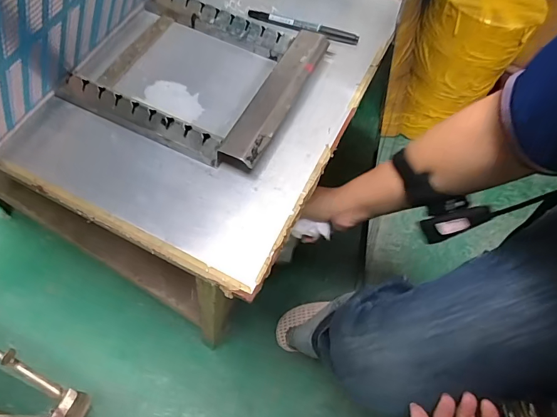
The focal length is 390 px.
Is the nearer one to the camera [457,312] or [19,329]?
[457,312]

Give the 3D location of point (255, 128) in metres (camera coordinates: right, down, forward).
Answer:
(-0.024, -0.074, 0.374)

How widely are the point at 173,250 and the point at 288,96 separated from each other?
19.4 cm

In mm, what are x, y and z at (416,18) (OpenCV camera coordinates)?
(302, -420, 949)

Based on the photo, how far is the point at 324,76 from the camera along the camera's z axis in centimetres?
46.5

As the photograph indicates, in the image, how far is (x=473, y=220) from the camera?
1.430 feet

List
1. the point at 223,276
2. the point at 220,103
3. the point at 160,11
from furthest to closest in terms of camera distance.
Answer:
1. the point at 160,11
2. the point at 220,103
3. the point at 223,276

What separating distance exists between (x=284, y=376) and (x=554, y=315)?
0.506 metres

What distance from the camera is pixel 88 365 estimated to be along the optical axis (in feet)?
2.275

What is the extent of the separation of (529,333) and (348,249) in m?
0.487

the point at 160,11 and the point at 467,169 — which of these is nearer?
the point at 467,169

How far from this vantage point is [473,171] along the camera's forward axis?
1.279 feet

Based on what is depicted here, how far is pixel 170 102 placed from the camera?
420mm

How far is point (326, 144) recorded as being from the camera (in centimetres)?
41.5

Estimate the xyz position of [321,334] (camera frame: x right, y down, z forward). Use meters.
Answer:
(0.063, 0.193, 0.585)

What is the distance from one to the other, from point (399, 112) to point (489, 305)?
0.790 metres

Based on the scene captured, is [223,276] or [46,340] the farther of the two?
[46,340]

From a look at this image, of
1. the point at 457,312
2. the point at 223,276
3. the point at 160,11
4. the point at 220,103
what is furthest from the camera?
the point at 160,11

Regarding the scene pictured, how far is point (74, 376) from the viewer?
2.232 ft

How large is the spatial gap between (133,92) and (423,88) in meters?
0.784

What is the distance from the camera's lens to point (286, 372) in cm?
75.2

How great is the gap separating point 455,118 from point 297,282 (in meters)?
0.512

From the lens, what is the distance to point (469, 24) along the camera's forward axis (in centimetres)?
87.3
